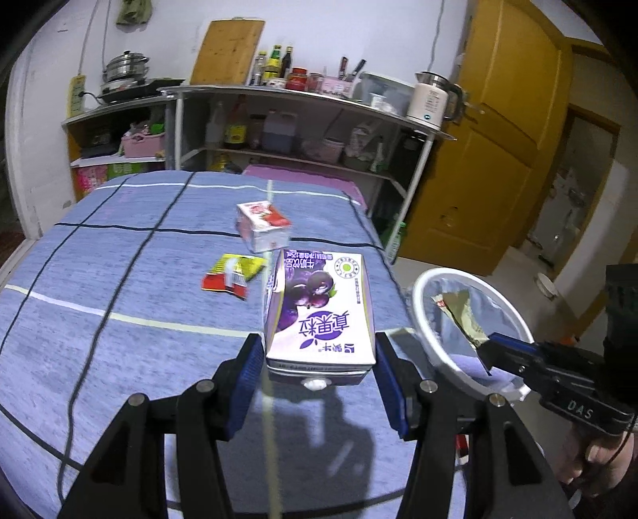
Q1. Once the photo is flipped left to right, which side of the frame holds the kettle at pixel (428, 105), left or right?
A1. left

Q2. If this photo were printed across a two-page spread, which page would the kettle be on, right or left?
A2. right

